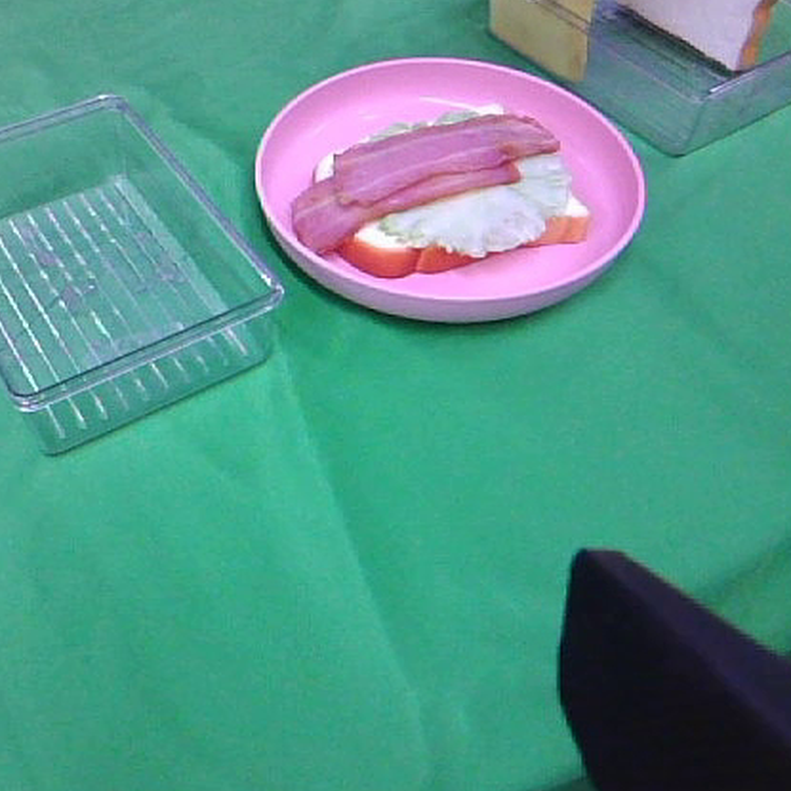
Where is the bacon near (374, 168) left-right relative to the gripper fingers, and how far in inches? 2.7 inches to the right.
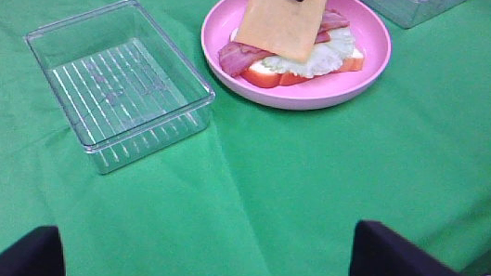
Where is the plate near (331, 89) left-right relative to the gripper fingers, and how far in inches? 5.6 inches to the right.
